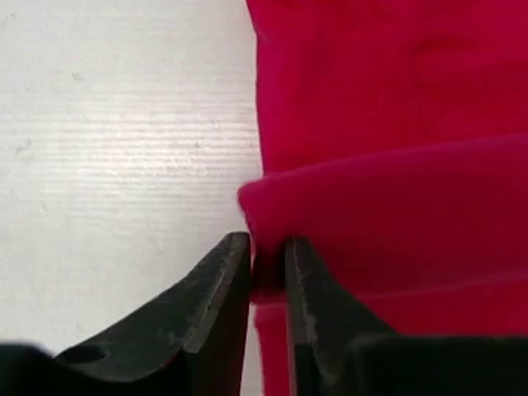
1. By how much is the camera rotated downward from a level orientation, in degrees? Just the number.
89
